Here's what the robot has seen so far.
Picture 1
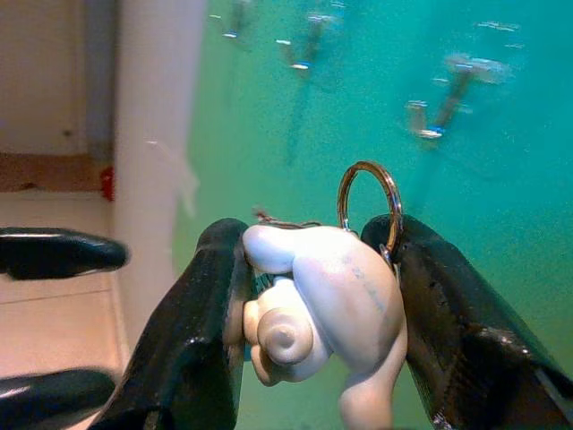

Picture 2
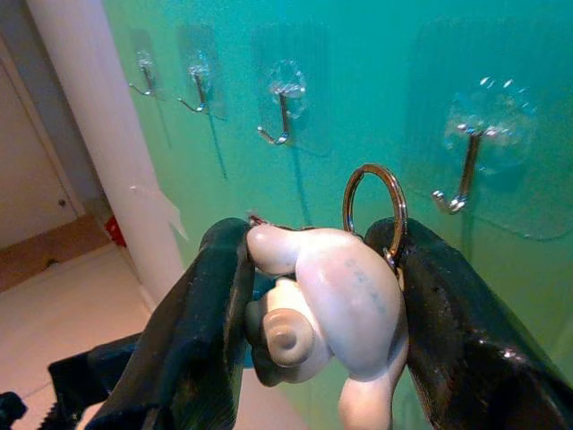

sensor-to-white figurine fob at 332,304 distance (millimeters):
72
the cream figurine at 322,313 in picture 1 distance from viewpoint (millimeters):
72
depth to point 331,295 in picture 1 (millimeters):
72
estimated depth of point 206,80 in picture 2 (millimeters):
222
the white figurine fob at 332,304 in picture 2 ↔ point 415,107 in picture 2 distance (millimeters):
75
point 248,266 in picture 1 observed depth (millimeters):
87
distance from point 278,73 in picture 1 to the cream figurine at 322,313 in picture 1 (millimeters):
176
